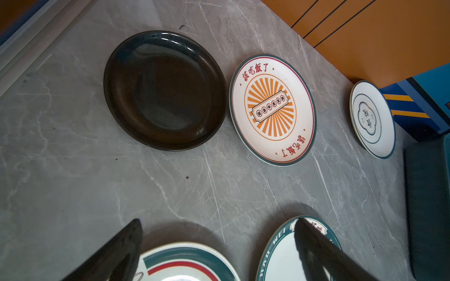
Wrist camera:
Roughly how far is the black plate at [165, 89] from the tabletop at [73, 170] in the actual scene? approx 12.9 centimetres
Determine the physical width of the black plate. About 14.7 centimetres.
